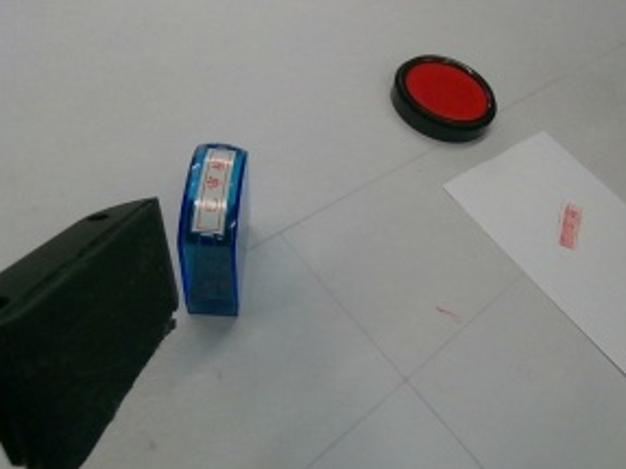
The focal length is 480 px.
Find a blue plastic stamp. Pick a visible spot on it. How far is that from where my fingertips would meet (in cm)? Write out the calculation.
Where the fingertips would meet: pixel (396, 241), depth ~ 10.8 cm
Blue plastic stamp: pixel (212, 217), depth ~ 16.1 cm
Ahead = object depth - fingertip depth = 16.1 - 10.8 = 5.3 cm
Right of the fingertips ~ -6.0 cm
Down from the fingertips ~ -1.1 cm
Total distance = sqrt(ahead**2 + right**2 + down**2) = sqrt(5.3**2 + (-6.0)**2 + (-1.1)**2) = 8.1 cm
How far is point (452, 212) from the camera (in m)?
0.265
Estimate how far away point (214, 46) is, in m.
0.290
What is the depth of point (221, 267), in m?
0.171
